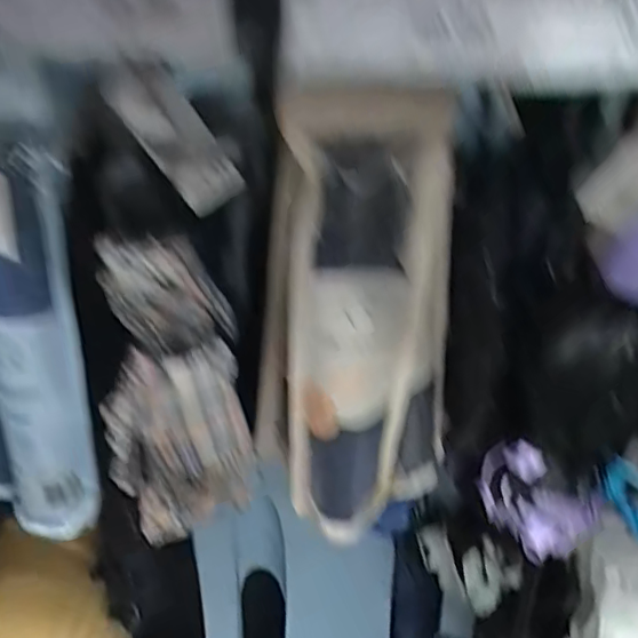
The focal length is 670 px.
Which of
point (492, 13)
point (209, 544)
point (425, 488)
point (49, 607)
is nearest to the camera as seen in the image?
point (492, 13)

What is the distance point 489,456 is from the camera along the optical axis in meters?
0.505

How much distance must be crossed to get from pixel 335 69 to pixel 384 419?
0.785ft

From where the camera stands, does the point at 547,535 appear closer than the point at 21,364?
No

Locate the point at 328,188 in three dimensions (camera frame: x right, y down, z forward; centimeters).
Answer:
(0.6, -7.5, 38.5)

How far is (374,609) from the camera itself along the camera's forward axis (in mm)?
902

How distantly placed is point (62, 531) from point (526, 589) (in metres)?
0.442

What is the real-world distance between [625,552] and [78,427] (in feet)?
1.622

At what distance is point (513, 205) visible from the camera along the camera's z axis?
50.2 centimetres

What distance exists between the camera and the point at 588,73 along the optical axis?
11.39 inches

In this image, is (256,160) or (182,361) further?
(256,160)

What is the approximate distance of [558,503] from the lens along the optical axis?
1.577 feet

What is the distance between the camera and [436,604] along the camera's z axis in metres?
0.823

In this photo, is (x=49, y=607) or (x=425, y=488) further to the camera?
(x=49, y=607)

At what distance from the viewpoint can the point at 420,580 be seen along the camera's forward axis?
2.708 feet

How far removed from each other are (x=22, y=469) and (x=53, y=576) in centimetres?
27.8

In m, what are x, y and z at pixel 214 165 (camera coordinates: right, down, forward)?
(-0.069, -0.102, 0.442)

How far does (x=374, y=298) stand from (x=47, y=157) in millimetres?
228

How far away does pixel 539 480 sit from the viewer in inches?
18.69

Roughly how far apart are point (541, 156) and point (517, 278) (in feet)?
0.336

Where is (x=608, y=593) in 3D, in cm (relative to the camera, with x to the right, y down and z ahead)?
(26.9, 25.5, 62.1)

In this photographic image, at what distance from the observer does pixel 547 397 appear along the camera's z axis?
463 millimetres

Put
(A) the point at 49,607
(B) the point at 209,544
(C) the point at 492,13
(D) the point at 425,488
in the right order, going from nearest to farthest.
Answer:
(C) the point at 492,13 < (D) the point at 425,488 < (A) the point at 49,607 < (B) the point at 209,544
